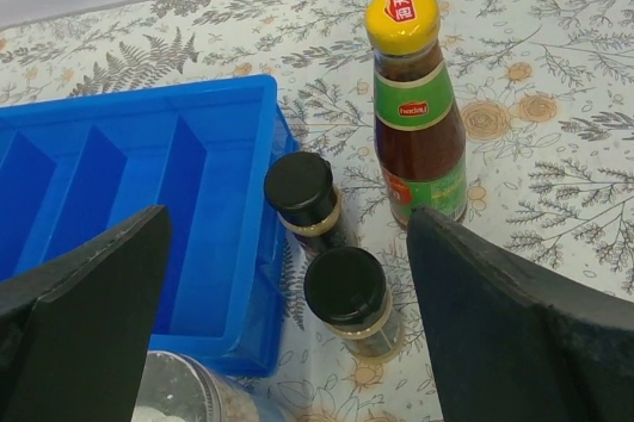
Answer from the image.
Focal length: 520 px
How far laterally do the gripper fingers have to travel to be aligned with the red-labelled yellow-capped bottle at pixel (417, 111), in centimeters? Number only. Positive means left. -6.5
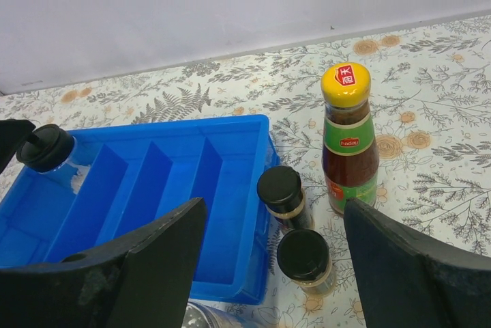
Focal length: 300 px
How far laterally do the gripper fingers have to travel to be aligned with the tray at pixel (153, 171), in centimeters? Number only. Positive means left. 16.6
